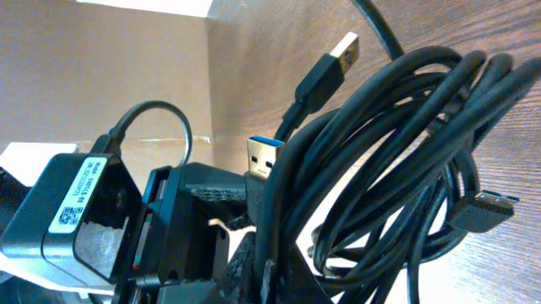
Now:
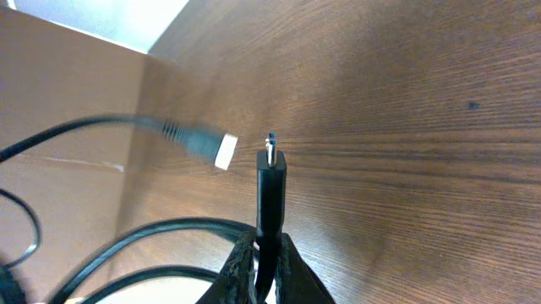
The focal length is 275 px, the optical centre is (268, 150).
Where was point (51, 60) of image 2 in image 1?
[123, 44]
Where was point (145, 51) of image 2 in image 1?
[205, 14]
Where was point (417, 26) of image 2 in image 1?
out of view
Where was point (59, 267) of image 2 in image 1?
hidden
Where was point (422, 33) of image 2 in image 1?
out of view
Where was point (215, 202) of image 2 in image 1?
hidden
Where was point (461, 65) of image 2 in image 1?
out of view
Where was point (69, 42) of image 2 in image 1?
[134, 22]
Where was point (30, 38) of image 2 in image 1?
[102, 27]
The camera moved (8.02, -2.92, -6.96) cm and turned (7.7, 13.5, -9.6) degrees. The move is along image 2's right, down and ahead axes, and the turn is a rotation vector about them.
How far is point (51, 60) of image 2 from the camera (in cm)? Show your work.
In image 1: (123, 44)
Lens distortion: small
With the camera's turn undone = (123, 44) rotated by (-7.7, -13.5, 9.6) degrees = (58, 41)
Shift in y = 41 - 60 = -19 px
Pixels from centre = 41 - 150 = -109 px
Depth = (focal length * move down - pixels from centre * move ahead) / shift = (275 * (-2.92) - (-109) * (-6.96)) / (-19) = (-803 - 758.64) / (-19) = -1561.64 / (-19) = 82.2 cm
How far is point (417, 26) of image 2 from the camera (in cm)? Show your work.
In image 1: out of view, so can't triangulate
Depth ≈ 19.6 cm
